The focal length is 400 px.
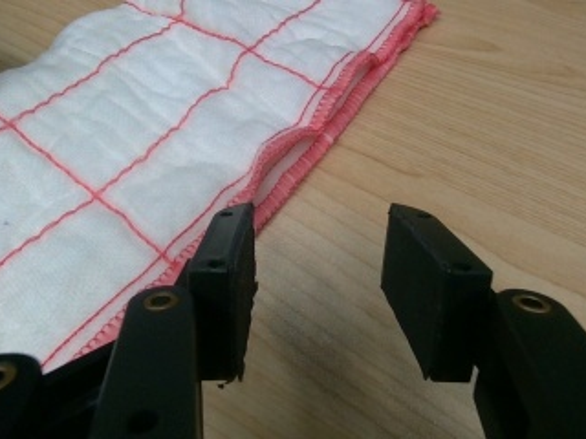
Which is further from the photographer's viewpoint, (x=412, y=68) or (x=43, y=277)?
(x=412, y=68)

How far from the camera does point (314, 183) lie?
0.484 ft

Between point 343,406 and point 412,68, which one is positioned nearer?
point 343,406

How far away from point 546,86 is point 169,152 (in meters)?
0.16

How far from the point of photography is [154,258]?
0.12 meters

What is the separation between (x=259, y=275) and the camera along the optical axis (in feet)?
0.42

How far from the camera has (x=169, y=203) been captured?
0.435 ft

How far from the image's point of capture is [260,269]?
5.04 inches

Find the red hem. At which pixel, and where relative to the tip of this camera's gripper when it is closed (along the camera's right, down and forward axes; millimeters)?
[297,160], offset (-4, -29, 39)

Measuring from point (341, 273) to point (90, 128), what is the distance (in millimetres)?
107

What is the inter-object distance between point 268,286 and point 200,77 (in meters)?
0.09

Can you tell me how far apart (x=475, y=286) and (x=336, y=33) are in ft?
0.49

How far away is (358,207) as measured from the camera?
0.465 ft

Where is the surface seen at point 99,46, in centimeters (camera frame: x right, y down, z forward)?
(-8.3, -7.4, 16.8)

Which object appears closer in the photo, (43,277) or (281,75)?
(43,277)

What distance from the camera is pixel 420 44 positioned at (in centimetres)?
19.4

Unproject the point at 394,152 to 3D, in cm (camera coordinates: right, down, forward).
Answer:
(3.9, -2.6, 15.6)

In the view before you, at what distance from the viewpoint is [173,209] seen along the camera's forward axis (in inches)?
5.17
